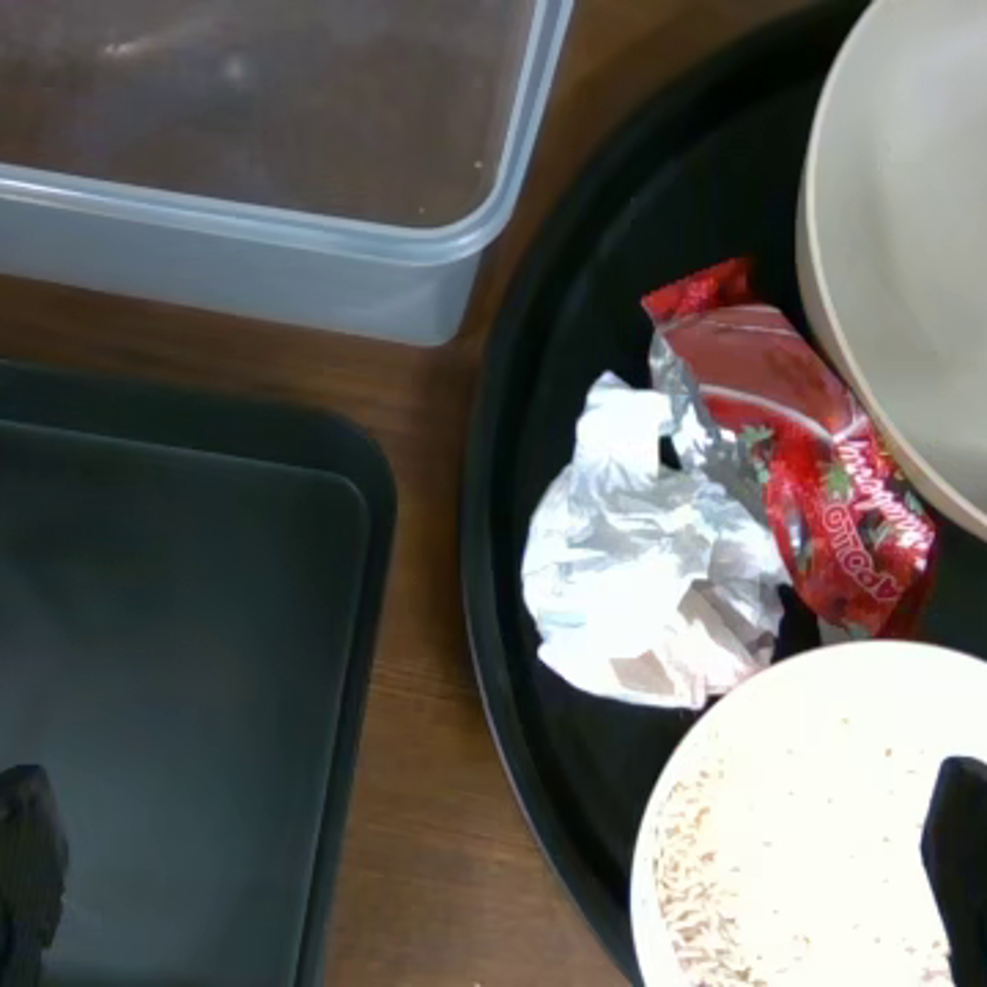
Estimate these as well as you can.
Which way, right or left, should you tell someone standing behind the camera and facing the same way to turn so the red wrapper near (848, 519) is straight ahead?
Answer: right
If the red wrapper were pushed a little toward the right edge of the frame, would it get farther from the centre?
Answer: yes
